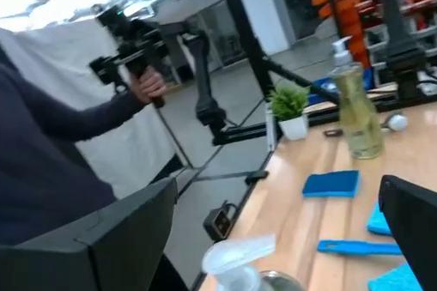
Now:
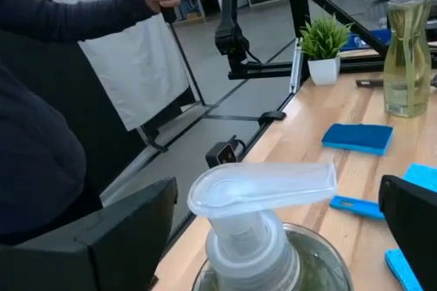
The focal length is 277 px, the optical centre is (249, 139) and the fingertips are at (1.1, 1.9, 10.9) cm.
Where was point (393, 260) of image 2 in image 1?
[374, 288]
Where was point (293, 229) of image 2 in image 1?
[277, 276]
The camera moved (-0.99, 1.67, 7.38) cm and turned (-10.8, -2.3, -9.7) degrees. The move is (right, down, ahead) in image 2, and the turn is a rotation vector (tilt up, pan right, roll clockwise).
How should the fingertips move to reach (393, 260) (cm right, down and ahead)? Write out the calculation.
Match in image 1: (374, 288)
Lens distortion: small
Without the rotation = (374, 288) rotated by (10.8, 2.3, 9.7) degrees = (355, 246)
Disparity in x = 355 - 393 = -38 px
Pixels from centre = 355 - 249 = 106 px
Depth = (focal length · move right - pixels from centre · move ahead) / disparity = (277 · (-0.99) - 106 · 7.38) / (-38) = (-274.23 - 782.28) / (-38) = -1056.51 / (-38) = 27.8 cm
Right of the camera ≈ 14.6 cm
Down from the camera ≈ 12.4 cm
Offset = (right, down, depth) - fingertips = (14.6, 12.4, 27.8) - (1.1, 1.9, 10.9) = (13.5, 10.5, 16.9) cm
If I closed now, would that point be between the fingertips? no
